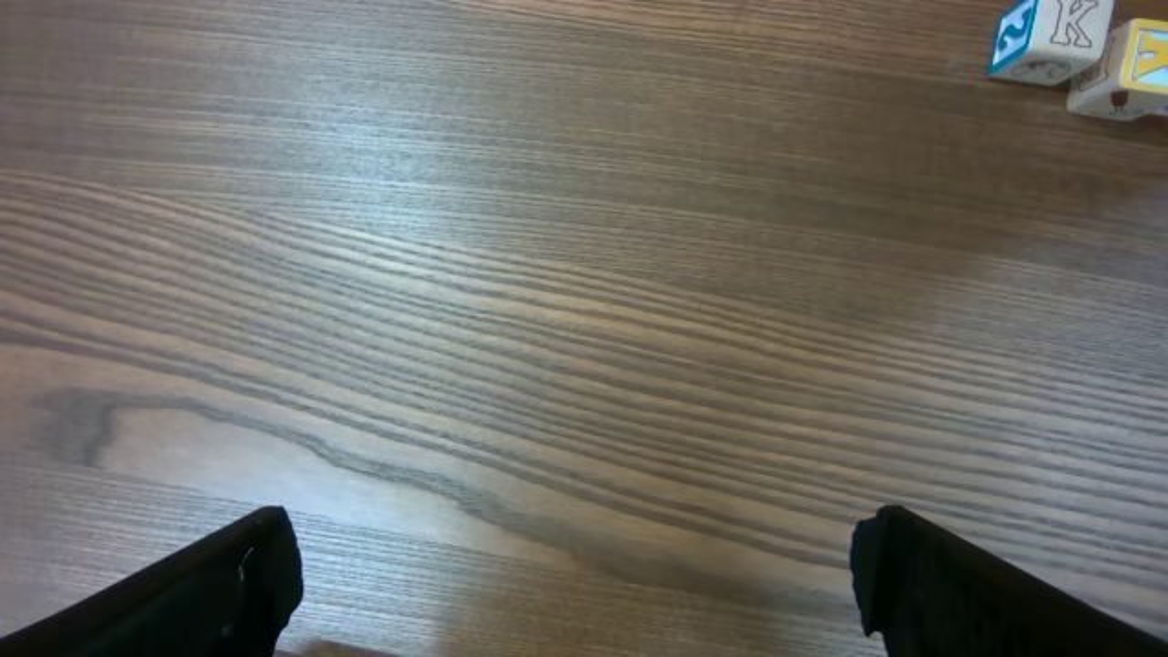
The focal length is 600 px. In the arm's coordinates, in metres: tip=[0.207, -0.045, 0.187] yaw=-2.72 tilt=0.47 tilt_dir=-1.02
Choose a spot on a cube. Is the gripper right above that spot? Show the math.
Cube: pixel (1052, 30)
Going straight down, the gripper lands at: (610, 402)
Offset right in the image ≈ 0.188 m
Offset up in the image ≈ 0.165 m
Image right, in the arm's axes = (cos(yaw), sin(yaw)) = (cos(-2.72), sin(-2.72)) = (-0.912, -0.409)
Image up, in the arm's axes = (-sin(yaw), cos(yaw)) = (0.409, -0.912)
Move = offset right × image right + offset up × image up = 0.188 × (-0.912, -0.409) + 0.165 × (0.409, -0.912) = (-0.104, -0.227) m
New position = tip + move = (0.207, -0.045) + (-0.104, -0.227) = (0.103, -0.272) m
Distance to move = √((-0.104)² + (-0.227)²) = 0.250 m
Lined up (within 0.02 m)? 0.250 ≥ 0.02, so no
